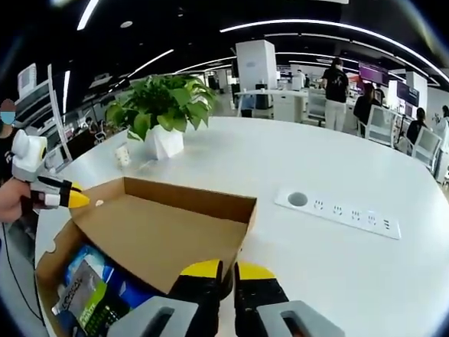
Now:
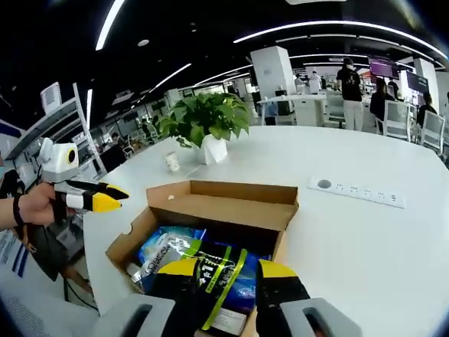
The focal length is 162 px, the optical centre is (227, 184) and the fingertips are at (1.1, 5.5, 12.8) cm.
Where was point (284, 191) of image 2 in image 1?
[239, 202]
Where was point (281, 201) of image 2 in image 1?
[233, 216]
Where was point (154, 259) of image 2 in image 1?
[69, 291]
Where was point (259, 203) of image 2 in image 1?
[204, 216]
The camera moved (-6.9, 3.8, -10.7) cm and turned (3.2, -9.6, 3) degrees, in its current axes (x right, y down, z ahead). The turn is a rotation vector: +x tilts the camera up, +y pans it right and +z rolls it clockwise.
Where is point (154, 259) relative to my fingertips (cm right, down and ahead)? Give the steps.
Same point in image 1: (69, 291)
Lens distortion: too large to triangulate
Depth ≈ 23.0 cm
Right of the camera ≈ -12.2 cm
Down from the camera ≈ 12.5 cm
Offset = (right, down, depth) − fingertips = (-12.2, 12.5, 23.0) − (1.1, 5.5, 12.8) = (-13.3, 7.0, 10.2) cm
Would the fingertips close on that exact spot? no
